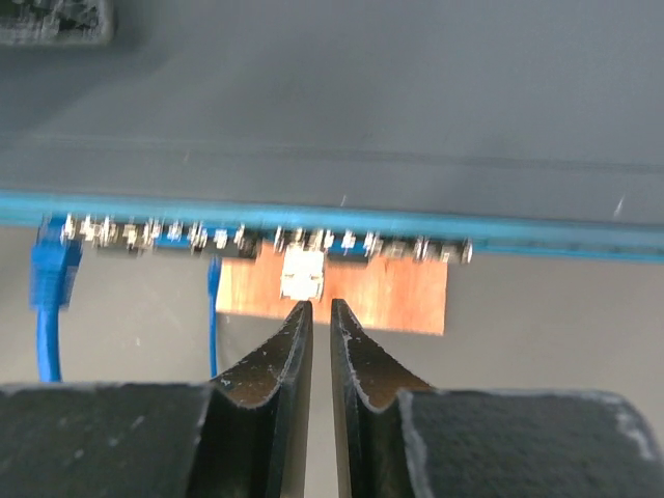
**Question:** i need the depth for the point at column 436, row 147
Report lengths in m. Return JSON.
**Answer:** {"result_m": 0.112}

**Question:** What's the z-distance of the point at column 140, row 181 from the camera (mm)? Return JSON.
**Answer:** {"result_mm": 116}

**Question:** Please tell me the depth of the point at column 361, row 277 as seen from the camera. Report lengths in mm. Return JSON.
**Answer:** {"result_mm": 401}

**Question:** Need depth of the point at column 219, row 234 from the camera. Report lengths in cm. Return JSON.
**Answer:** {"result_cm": 12.2}

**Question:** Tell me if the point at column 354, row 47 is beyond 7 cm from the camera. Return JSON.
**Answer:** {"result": true}

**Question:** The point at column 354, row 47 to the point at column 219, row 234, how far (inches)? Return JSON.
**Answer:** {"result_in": 2.7}

